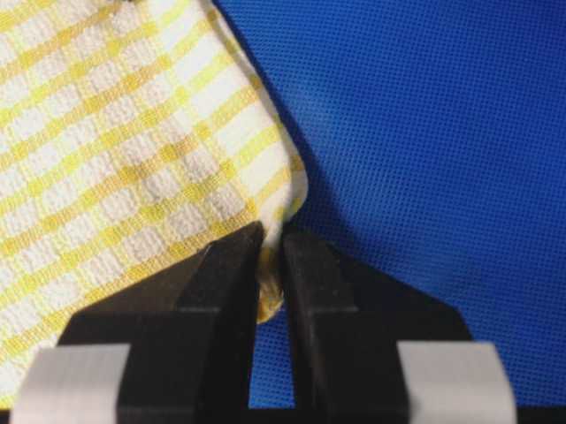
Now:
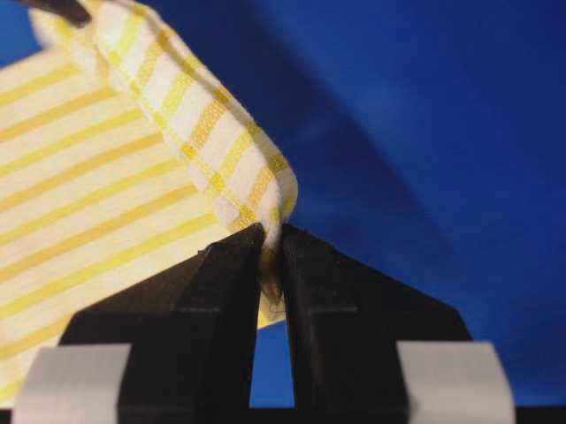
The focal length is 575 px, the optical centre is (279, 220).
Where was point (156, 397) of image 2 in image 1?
on the gripper
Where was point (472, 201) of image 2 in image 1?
[412, 222]
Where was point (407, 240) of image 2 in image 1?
hidden
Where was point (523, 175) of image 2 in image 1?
[476, 183]
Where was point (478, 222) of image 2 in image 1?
[421, 248]
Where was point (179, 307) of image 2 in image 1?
on the gripper
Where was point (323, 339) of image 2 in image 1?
on the gripper
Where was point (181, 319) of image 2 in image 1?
on the gripper
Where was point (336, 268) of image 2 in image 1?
on the gripper
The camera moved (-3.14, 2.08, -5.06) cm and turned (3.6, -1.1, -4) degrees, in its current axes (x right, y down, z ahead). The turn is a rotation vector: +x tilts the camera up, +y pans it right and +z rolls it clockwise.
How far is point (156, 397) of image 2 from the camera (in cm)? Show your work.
Match in image 1: it moves with the camera, so can't triangulate
Depth by eye ≈ 6.7 cm
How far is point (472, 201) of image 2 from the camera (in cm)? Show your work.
Match in image 1: (412, 222)
Lens distortion: small
Corrected for the turn = (412, 222) rotated by (-3.6, 1.1, 4) degrees = (422, 268)
Shift in y = 268 − 201 = 67 px
Pixels from centre = 268 − 220 = 48 px
Depth = (focal length × move down − pixels from centre × move ahead) ÷ shift = (575 × 2.08 − 48 × (-5.06)) ÷ 67 = (1196 − (-242.88)) ÷ 67 = 1438.88 ÷ 67 = 21.5 cm
